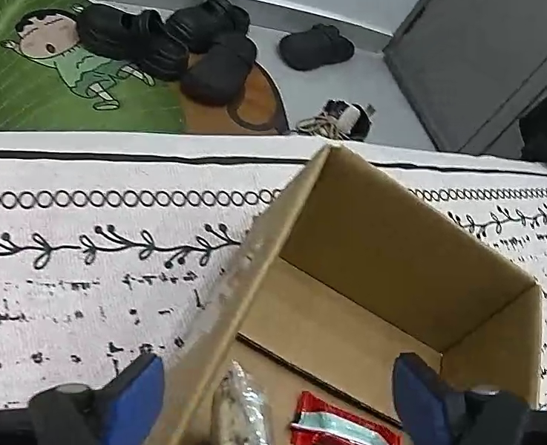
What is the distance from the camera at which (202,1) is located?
126.2 centimetres

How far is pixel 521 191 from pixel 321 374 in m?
0.341

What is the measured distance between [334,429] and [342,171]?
138 mm

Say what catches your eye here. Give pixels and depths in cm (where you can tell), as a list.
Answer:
- clear speckled bar (245, 443)
- open cardboard box (497, 324): 30.9 cm

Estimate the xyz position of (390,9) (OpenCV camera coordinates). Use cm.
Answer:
(34.0, -62.5, 151.0)

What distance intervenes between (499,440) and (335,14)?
152.7 cm

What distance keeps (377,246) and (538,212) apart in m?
0.294

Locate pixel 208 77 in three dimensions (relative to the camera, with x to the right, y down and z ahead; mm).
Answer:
(-134, -298, 1104)

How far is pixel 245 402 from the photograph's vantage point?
0.711 ft

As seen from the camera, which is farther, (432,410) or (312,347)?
(312,347)

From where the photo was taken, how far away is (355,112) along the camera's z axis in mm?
1092

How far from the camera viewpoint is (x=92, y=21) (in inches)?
40.22

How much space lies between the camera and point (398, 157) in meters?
0.471

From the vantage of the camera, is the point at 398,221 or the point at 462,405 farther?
the point at 398,221

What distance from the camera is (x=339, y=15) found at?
1.481 metres

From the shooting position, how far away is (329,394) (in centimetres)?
30.0

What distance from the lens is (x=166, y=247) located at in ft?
1.052

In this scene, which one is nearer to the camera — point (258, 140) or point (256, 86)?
point (258, 140)
